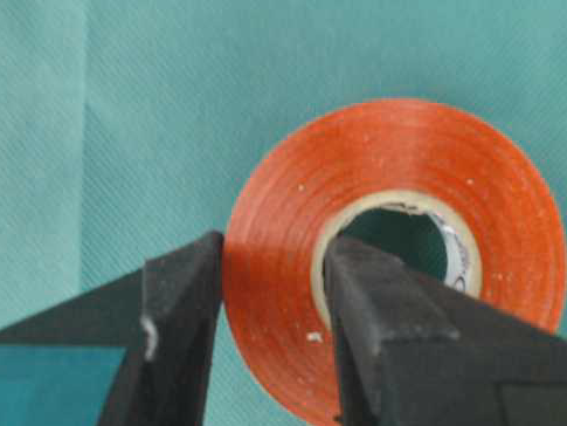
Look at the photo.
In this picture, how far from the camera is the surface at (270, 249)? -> 149 mm
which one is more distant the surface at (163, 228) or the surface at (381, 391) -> The surface at (163, 228)
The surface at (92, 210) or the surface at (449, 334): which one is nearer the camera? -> The surface at (449, 334)
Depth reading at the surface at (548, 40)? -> 194 mm
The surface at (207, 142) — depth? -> 190 mm
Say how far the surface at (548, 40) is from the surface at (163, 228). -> 109 mm
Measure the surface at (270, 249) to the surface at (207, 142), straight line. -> 51 mm
